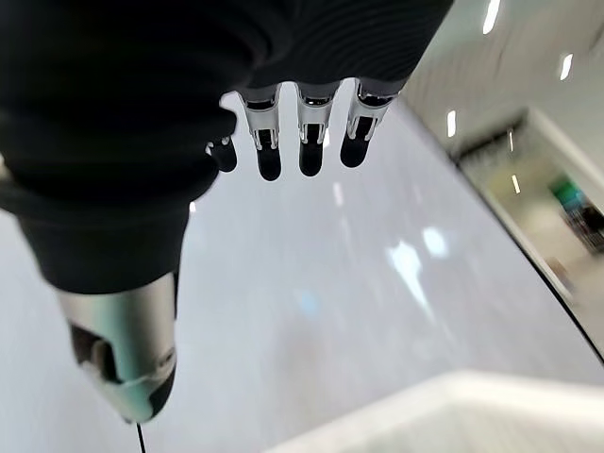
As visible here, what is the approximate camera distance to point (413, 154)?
548 millimetres

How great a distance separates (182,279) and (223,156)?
40.4cm

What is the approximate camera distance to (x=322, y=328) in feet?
1.596

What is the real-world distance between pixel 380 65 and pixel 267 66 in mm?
38

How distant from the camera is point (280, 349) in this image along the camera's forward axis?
48.2cm

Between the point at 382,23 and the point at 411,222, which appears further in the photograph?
the point at 411,222

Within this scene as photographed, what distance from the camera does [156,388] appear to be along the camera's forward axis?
0.094 meters

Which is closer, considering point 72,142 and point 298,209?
point 72,142

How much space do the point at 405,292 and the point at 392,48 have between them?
0.452 meters

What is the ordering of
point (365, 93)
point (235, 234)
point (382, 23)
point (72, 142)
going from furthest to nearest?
point (235, 234) > point (365, 93) > point (382, 23) > point (72, 142)

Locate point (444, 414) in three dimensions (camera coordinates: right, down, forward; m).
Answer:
(0.214, 0.238, 0.410)

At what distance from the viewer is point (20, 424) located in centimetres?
47.5

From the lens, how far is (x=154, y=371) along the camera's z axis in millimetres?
89

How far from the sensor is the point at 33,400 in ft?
1.592

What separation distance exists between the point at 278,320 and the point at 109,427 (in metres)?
0.310

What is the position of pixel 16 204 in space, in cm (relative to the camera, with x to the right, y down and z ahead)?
(-4.4, -0.6, 4.8)

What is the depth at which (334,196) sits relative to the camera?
0.545 m

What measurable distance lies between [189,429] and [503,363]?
1.533 feet

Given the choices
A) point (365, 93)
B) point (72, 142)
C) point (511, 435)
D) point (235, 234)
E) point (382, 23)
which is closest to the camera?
point (72, 142)

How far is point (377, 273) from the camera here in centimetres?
50.2

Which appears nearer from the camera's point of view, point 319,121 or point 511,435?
point 319,121

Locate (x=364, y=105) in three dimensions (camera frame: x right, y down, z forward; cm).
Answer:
(3.5, -6.3, 13.7)

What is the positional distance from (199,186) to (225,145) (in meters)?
0.104
